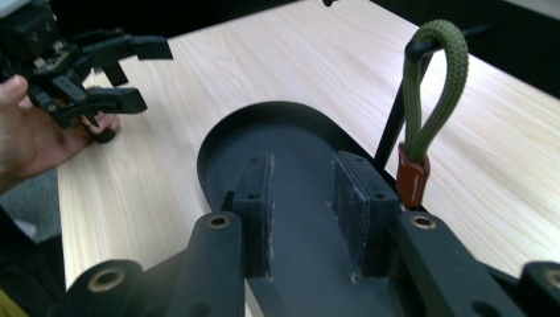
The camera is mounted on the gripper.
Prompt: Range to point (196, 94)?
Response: 0.387 m

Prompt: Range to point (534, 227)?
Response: 0.260 m

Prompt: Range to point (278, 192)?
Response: 0.290 m

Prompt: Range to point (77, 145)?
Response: 0.326 m

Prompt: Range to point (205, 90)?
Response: 0.392 m

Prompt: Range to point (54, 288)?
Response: 0.311 m

